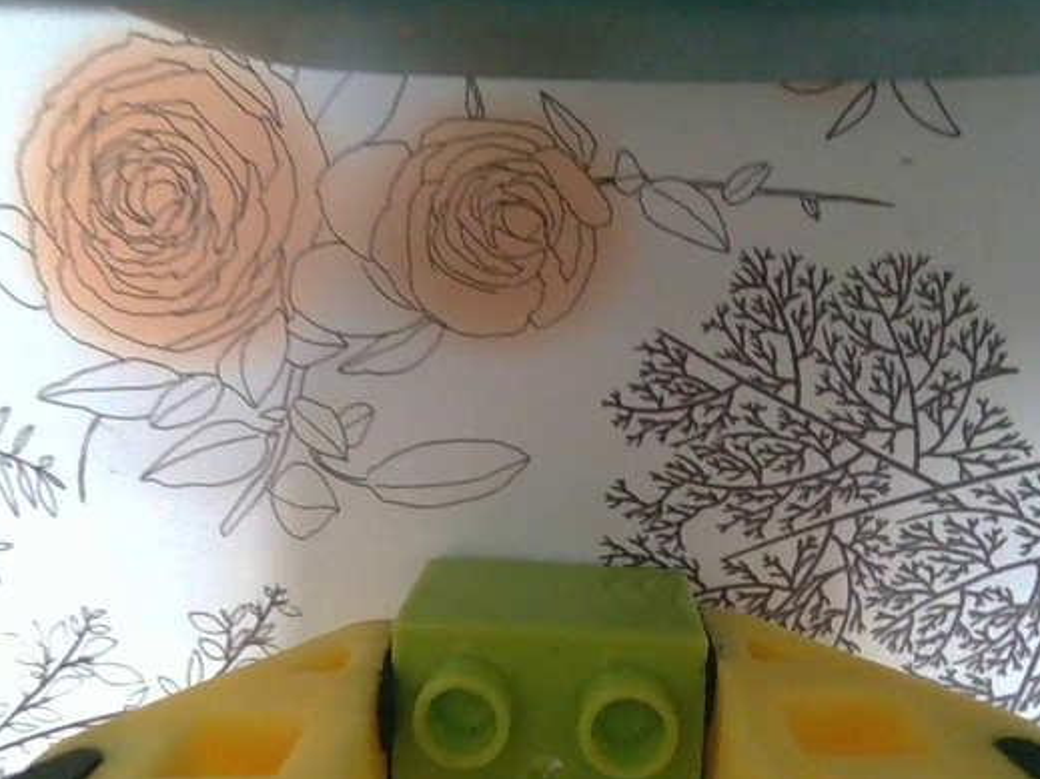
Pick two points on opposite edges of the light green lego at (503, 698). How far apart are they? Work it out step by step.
Actual span ≈ 3.3 cm
Edges: (389, 698), (710, 698)
Apparent span = 710 - 389 = 321 px
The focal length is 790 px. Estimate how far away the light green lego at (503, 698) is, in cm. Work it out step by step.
Distance = focal length · actual span / apparent span = 790 · 3.3 / 321 = 8.1 cm
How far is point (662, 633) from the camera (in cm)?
8.0
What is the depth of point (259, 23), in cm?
9.3
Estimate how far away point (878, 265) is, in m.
0.089
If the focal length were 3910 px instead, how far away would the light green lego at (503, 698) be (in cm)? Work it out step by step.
Distance = focal length · actual span / apparent span = 3910 · 3.3 / 321 = 40.2 cm
